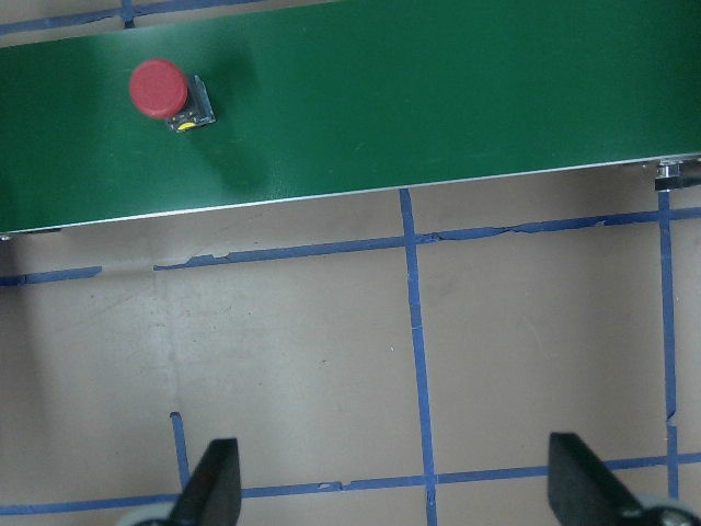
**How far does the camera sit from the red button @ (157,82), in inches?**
Approx. 14.2 inches

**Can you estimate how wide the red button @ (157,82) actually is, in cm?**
Approx. 4.1 centimetres

